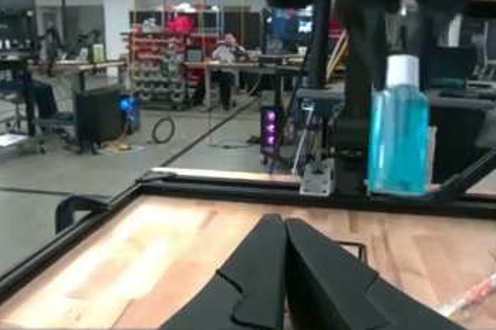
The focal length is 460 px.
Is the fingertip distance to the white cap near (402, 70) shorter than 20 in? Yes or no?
yes

